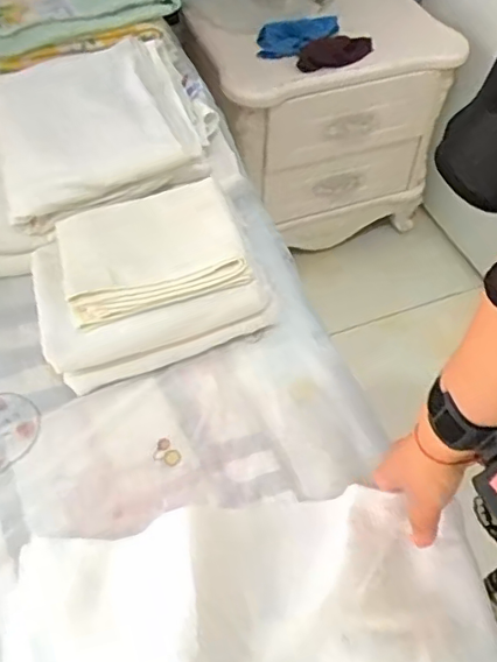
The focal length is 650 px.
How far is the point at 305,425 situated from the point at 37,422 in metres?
0.263

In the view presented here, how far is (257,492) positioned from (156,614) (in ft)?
0.446

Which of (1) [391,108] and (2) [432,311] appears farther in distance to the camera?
(2) [432,311]

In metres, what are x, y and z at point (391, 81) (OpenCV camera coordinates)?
(0.249, -0.436, 1.104)

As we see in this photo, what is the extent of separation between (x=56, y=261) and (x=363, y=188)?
2.589 feet

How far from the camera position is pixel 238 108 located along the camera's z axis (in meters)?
1.036

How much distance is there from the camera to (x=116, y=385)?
2.190ft

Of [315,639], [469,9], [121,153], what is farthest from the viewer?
[469,9]

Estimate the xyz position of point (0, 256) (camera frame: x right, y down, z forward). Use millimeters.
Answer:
(-281, -85, 745)

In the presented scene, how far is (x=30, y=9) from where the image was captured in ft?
2.744

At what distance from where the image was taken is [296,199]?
4.148 ft

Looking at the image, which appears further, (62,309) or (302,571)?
(62,309)

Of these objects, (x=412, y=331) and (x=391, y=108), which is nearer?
(x=391, y=108)

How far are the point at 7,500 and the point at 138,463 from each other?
11.9 centimetres

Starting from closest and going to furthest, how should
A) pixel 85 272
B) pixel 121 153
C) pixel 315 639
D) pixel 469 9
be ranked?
pixel 315 639
pixel 85 272
pixel 121 153
pixel 469 9

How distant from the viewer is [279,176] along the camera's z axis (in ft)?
3.848

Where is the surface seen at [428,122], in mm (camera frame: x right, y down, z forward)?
(350, -404, 1234)

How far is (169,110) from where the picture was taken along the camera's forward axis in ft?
2.510

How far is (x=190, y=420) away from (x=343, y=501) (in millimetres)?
163

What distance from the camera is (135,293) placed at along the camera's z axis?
636 mm

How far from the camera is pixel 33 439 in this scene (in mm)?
641

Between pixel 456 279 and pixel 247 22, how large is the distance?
68.9cm

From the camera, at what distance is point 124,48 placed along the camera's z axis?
2.682 feet
